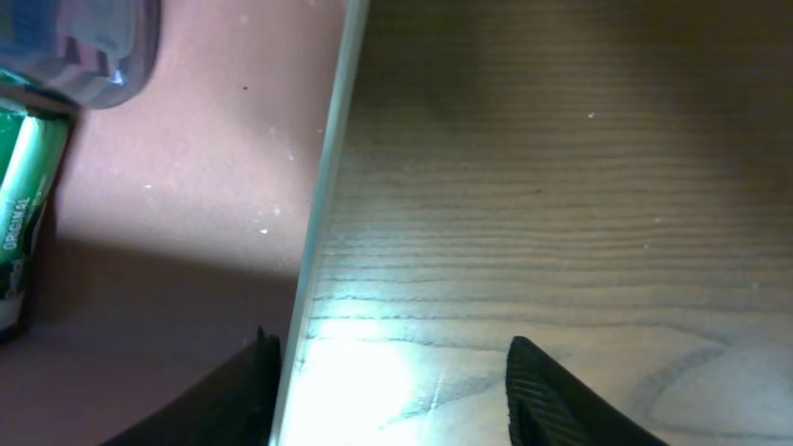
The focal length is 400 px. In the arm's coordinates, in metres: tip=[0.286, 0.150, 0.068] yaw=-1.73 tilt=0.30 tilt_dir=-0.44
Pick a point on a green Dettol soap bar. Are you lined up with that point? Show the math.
Green Dettol soap bar: pixel (34, 130)
Where the gripper would land: (377, 275)
Offset right in the picture ≈ -0.122 m
Offset up in the picture ≈ 0.059 m
Picture right, in the arm's axes = (cos(yaw), sin(yaw)) = (cos(-1.73), sin(-1.73)) = (-0.159, -0.987)
Picture up, in the arm's axes = (-sin(yaw), cos(yaw)) = (0.987, -0.159)
Move = offset right × picture right + offset up × picture up = -0.122 × (-0.159, -0.987) + 0.059 × (0.987, -0.159) = (0.078, 0.111) m
Goal = tip + move = (0.286, 0.150) + (0.078, 0.111) = (0.364, 0.261) m
Distance to move = √(0.078² + 0.111²) = 0.136 m
Lined up (within 0.02 m)? 0.136 ≥ 0.02, so no
